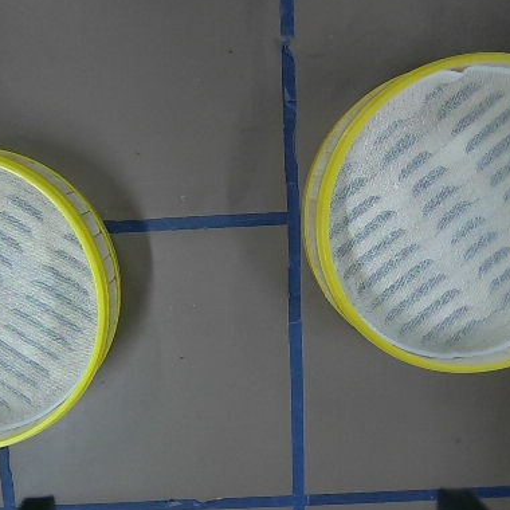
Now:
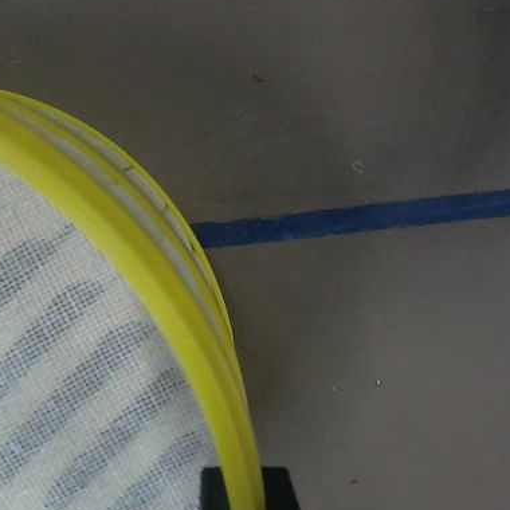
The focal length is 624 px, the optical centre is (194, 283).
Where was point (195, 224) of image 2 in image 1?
[105, 221]
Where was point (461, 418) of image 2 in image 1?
[236, 326]
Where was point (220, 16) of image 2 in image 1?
[120, 124]
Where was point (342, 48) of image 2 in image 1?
[177, 142]
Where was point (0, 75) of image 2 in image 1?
[16, 146]
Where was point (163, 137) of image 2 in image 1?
[91, 179]
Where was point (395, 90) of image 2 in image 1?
[201, 163]
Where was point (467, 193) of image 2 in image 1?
[237, 214]
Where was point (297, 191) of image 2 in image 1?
[154, 208]
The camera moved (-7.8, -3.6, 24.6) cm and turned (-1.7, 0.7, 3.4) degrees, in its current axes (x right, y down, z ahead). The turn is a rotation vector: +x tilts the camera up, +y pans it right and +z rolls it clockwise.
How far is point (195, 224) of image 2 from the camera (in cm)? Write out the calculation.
In image 1: (105, 221)
Lens distortion: small
Without the rotation = (105, 221) rotated by (1.7, -0.7, -3.4) degrees = (93, 208)
Parallax in x = 93 - 195 = -102 px
Pixels from centre = 93 - 194 = -101 px
Depth = (focal length × move right - pixels from centre × move ahead) / parallax = (624 × (-7.8) - (-101) × 24.6) / (-102) = (-4867.2 - (-2484.6)) / (-102) = -2382.6 / (-102) = 23.4 cm
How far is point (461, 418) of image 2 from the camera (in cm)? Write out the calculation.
In image 1: (236, 326)
Lens distortion: small
Without the rotation = (236, 326) rotated by (1.7, -0.7, -3.4) degrees = (230, 305)
Parallax in x = 230 - 461 = -231 px
Pixels from centre = 230 - 194 = 36 px
Depth = (focal length × move right - pixels from centre × move ahead) / parallax = (624 × (-7.8) - 36 × 24.6) / (-231) = (-4867.2 - 885.6) / (-231) = -5752.8 / (-231) = 24.9 cm
